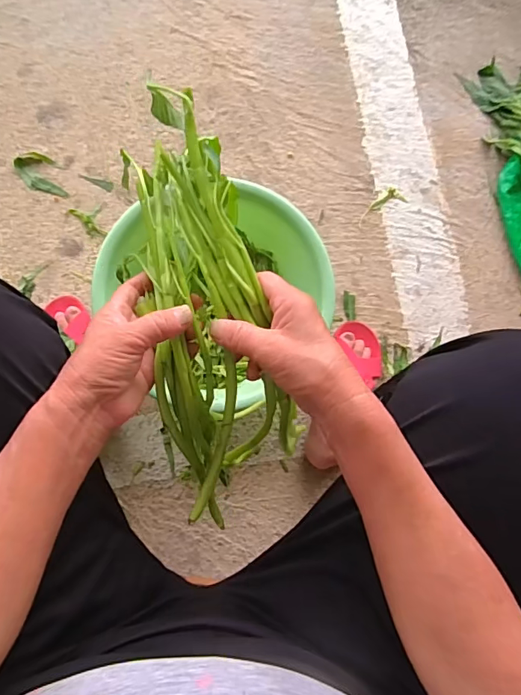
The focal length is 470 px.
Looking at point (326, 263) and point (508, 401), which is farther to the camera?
point (326, 263)

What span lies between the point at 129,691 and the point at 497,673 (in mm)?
217

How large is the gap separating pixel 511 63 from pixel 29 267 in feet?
3.143

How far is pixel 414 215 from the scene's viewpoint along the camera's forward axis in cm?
88.3

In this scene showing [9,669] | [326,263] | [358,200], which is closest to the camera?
[9,669]

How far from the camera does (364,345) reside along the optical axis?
803mm

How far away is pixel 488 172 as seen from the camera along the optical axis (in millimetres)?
914

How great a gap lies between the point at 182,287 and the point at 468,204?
71.0 cm

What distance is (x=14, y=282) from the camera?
2.549 ft

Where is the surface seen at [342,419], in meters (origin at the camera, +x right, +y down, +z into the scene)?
(0.054, 0.049, 0.326)

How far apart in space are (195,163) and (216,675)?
1.175 feet

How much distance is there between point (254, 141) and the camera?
0.868 metres

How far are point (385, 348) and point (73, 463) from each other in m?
0.628

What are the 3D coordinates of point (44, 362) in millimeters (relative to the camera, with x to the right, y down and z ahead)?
(-172, 12, 359)

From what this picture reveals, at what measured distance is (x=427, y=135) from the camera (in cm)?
91.3

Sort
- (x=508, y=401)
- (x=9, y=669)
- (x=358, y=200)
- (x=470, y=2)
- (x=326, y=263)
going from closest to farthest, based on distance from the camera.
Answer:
(x=9, y=669) → (x=508, y=401) → (x=326, y=263) → (x=358, y=200) → (x=470, y=2)

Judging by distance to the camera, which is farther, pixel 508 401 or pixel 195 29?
pixel 195 29

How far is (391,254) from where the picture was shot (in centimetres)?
86.7

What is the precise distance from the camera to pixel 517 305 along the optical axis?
0.880 m

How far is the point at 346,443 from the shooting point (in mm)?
331

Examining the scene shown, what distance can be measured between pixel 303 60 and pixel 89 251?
526 mm

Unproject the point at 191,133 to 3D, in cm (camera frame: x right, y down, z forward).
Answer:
(-5.6, -16.7, 37.2)

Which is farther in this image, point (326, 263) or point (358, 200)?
point (358, 200)
